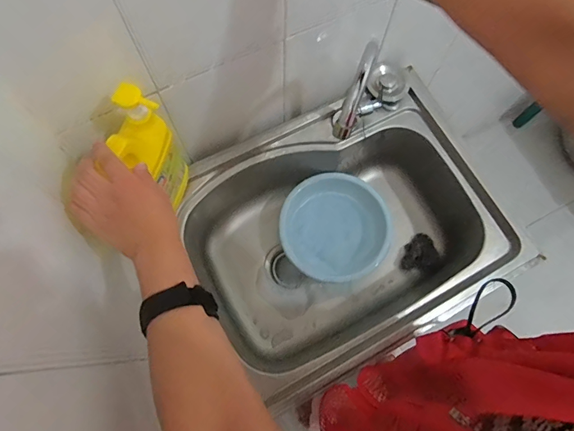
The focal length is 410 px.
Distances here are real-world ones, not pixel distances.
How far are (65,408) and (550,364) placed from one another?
0.375 m

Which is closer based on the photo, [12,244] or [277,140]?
[12,244]

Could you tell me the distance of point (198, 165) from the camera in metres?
0.764

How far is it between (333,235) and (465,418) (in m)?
0.535

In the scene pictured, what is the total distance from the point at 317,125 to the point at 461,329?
0.434 meters

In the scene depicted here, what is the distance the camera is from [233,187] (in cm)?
88.4

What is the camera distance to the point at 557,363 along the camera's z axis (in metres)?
0.290

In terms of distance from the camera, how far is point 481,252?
73.9 cm

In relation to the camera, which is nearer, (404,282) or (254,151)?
(254,151)

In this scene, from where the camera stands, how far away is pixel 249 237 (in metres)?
0.879

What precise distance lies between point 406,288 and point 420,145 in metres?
0.296

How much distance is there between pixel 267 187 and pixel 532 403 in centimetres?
68.7

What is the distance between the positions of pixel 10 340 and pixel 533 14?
1.424 ft

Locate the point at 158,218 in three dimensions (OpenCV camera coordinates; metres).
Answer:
(-0.142, 0.004, 0.453)

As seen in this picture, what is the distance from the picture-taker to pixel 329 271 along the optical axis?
0.851 metres

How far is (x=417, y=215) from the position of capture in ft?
2.906

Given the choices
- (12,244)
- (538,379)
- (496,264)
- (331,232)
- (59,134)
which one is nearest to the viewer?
(538,379)

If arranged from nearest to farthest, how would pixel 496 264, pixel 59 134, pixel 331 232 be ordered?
pixel 59 134, pixel 496 264, pixel 331 232

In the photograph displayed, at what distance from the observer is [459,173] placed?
76.9cm

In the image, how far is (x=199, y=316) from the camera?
0.381m

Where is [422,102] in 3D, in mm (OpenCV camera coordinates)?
(265, -222, 797)

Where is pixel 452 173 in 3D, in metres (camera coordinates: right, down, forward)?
(0.318, -0.080, 0.778)

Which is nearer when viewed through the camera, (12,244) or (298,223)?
(12,244)
